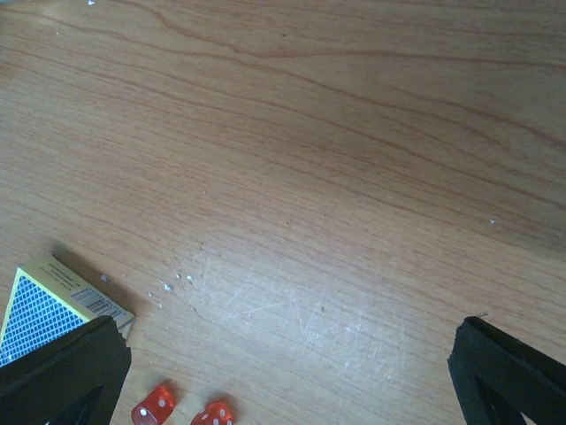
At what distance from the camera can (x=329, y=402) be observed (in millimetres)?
162

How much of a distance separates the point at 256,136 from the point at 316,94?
0.03m

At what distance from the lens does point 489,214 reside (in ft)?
0.42

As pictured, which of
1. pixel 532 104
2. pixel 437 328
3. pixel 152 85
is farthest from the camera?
pixel 152 85

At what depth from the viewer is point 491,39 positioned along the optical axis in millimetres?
118

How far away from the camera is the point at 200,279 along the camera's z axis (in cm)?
17.2

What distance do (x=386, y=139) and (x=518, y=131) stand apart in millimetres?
45

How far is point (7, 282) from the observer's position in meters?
0.22

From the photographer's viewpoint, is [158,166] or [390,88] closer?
[390,88]

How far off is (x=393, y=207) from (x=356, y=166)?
2.2 centimetres

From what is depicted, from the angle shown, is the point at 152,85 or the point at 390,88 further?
the point at 152,85

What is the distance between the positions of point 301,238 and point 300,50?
78 millimetres

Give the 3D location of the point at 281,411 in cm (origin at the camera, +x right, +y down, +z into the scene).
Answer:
(-0.1, 9.9, 17.1)

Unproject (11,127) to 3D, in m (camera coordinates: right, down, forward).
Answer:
(-0.155, -0.048, 0.195)

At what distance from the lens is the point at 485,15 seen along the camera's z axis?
11.8 cm

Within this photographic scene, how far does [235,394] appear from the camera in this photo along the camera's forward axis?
0.18 metres

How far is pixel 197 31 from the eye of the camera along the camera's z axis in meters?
0.15

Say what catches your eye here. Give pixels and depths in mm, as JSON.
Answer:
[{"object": "dice", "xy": [155, 405], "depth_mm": 183}, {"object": "deck", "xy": [44, 305], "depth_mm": 183}]
